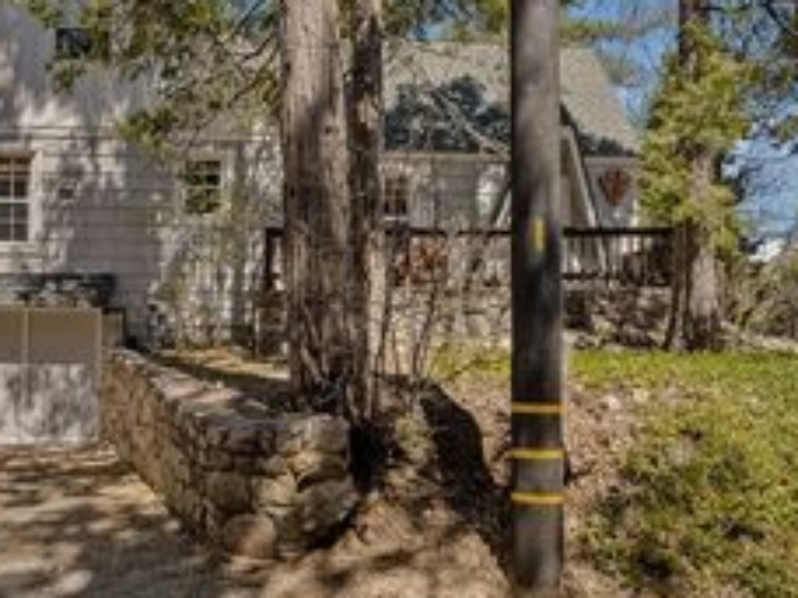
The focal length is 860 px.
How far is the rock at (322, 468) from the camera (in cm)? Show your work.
Edges: (291, 470), (347, 462)
True span ≈ 36.5 cm
Span in the image = √((347 - 291)² + (470 - 462)²) = 57 px
Distance = focal length · true span / span in the image = 860 · 36.5 / 57 = 550.7 cm
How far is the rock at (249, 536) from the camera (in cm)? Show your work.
Edges: (220, 536), (278, 536)
True span ≈ 37.3 cm
Span in the image = 278 - 220 = 58 px
Distance = focal length · true span / span in the image = 860 · 37.3 / 58 = 553.1 cm
